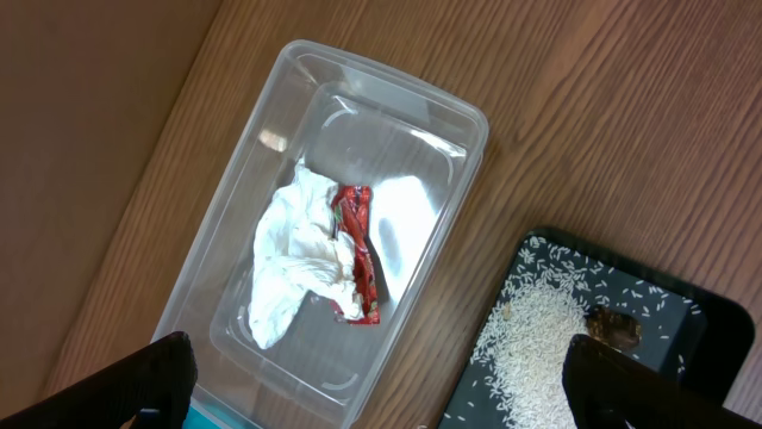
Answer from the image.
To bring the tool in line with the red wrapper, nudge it left.
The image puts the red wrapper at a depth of thirty-nine centimetres.
